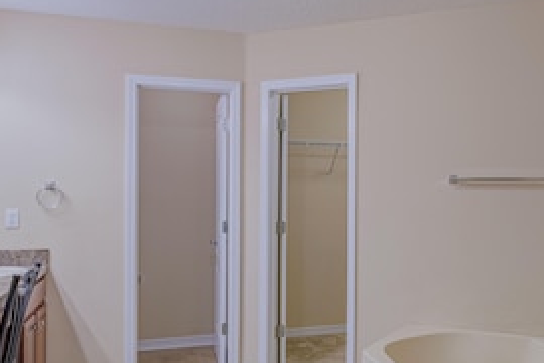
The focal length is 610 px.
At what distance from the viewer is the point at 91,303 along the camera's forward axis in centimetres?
416

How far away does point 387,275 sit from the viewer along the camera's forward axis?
12.1 ft

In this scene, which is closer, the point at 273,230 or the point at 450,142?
the point at 450,142

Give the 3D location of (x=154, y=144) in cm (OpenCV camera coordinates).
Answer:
(-91, -30, 523)

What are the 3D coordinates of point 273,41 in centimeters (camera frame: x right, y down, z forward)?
(3, -95, 423)

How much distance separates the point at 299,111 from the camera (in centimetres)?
531

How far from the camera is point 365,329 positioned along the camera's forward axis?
379 cm

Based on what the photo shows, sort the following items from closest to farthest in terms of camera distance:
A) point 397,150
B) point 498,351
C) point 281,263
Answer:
point 498,351 < point 397,150 < point 281,263

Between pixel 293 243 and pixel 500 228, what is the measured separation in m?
2.37

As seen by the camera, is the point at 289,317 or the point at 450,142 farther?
the point at 289,317

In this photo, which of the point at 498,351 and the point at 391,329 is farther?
the point at 391,329

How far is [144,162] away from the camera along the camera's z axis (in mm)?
5206

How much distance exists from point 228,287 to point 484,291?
1.82 m

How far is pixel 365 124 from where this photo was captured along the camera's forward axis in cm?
380

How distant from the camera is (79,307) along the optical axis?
4146mm

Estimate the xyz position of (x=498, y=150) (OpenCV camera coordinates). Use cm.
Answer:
(127, -18, 325)

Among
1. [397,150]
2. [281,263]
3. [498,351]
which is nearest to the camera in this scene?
[498,351]

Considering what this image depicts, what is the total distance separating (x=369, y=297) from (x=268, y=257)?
79 cm

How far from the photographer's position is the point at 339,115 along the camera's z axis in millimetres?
5396

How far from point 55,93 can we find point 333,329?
295cm

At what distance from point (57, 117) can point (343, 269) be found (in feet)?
8.63

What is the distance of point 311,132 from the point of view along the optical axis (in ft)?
17.5

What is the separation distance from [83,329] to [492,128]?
283 centimetres
